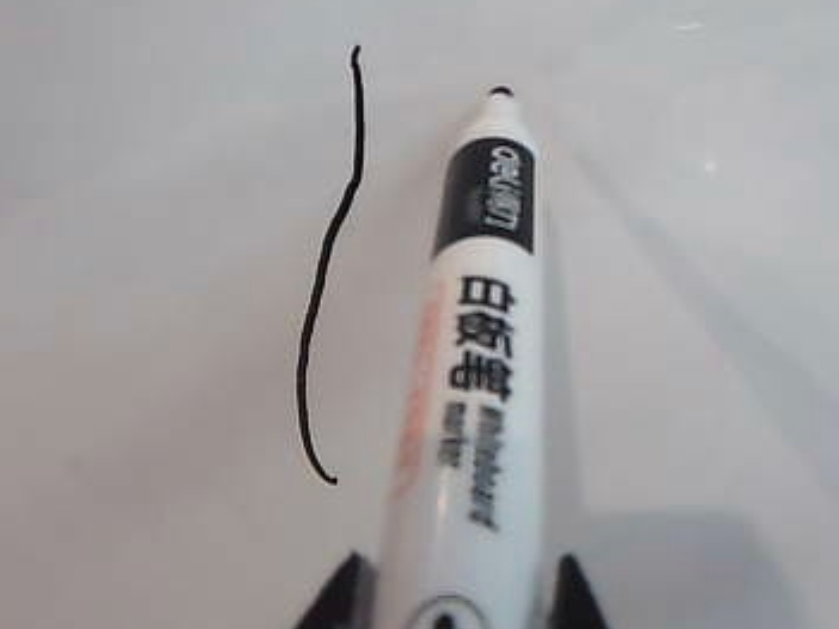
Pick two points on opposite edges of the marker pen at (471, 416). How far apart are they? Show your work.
Physical size ≈ 1.4 cm
Edge pixels: (408, 408), (543, 426)
Size in pixels = √((543 - 408)² + (426 - 408)²) = 136 px
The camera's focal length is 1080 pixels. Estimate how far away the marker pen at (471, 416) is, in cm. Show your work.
Depth = focal length · physical size / size in pixels = 1080 · 1.4 / 136 = 11.1 cm
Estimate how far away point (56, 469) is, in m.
0.31
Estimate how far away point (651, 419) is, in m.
0.21
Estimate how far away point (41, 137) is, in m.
0.27
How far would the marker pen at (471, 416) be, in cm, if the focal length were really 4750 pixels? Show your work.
Depth = focal length · physical size / size in pixels = 4750 · 1.4 / 136 = 48.9 cm
